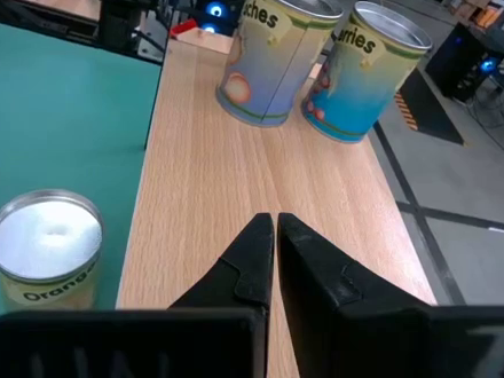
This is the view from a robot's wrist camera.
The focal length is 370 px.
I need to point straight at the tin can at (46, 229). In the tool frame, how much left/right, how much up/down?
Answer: left 14.2 cm and down 6.6 cm
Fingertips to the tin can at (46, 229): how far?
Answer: 19.6 cm
